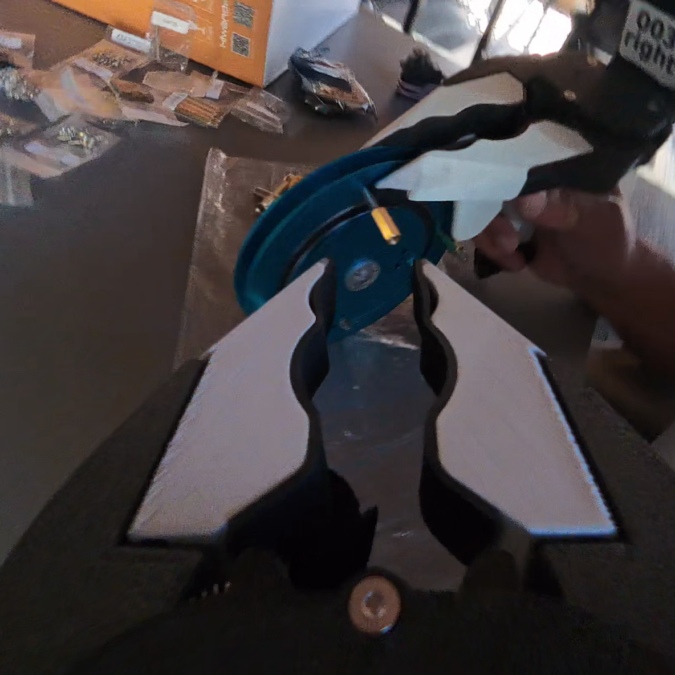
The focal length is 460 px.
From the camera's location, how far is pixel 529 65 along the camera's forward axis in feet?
0.724

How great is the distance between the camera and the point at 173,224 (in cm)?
29.8

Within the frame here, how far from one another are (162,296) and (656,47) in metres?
0.283

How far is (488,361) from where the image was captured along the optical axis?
0.091 meters

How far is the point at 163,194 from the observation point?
12.26 inches

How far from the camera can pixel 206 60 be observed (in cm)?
41.2

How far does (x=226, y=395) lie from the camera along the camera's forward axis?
88 millimetres

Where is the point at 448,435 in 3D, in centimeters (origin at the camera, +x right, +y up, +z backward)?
(1.9, -1.6, -7.7)

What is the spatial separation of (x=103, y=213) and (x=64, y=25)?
0.810 feet

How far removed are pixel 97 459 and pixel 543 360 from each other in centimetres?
8.2

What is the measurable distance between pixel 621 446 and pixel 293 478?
0.053m

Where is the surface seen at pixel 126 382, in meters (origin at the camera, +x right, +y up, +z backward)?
(-0.098, -0.020, -0.231)

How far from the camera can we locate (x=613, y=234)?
251 mm

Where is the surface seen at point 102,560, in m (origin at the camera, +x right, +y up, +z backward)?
(-0.030, -0.028, -0.065)

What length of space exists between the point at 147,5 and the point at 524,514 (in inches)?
19.24

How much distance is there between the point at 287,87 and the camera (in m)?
0.441

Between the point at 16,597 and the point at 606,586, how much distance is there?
2.84 inches

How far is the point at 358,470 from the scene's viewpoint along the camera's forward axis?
0.760 feet
